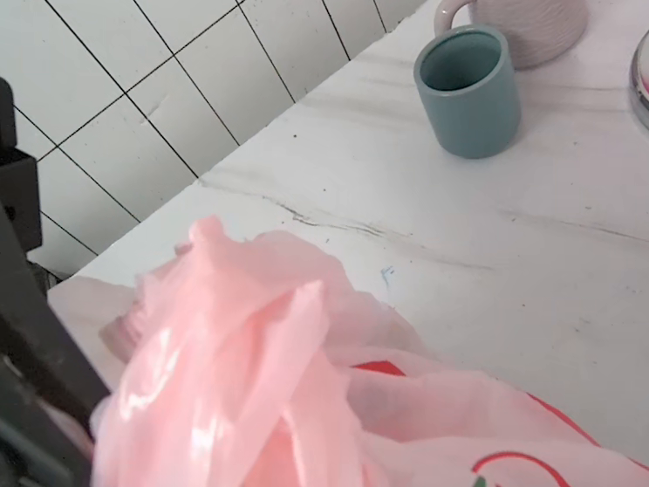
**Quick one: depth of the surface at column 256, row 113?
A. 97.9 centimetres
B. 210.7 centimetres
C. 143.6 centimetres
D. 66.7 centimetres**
D

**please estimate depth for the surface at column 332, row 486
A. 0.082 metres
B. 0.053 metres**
A

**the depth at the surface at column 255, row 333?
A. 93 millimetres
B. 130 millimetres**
A

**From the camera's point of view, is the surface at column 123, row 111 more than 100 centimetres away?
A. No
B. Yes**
A

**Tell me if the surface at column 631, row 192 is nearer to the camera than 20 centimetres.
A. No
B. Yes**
A

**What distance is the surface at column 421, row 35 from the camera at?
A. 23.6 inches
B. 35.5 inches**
A

